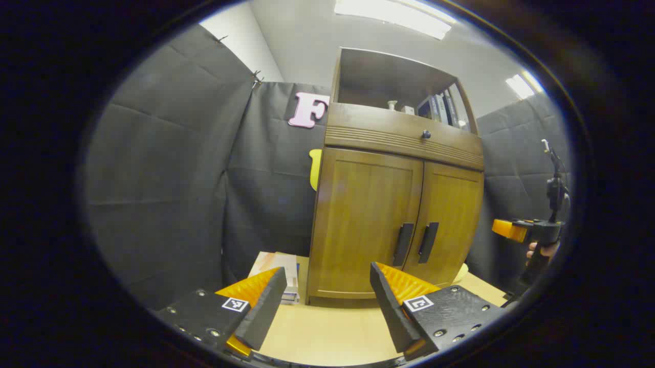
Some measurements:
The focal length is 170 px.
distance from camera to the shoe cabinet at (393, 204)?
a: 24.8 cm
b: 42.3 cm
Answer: b
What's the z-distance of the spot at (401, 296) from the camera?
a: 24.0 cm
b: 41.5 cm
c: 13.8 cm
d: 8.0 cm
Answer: d
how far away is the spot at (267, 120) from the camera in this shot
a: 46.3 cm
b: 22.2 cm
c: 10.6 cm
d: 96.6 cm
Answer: d
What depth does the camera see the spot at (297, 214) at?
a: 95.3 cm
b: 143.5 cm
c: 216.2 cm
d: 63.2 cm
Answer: a
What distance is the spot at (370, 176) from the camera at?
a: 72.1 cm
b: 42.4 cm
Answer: b
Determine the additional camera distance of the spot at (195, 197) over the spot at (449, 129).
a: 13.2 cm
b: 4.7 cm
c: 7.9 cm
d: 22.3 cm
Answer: d
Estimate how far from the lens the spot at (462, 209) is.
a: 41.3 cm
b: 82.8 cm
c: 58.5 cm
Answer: a
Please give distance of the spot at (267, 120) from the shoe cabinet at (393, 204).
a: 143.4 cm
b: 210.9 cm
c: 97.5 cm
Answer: c
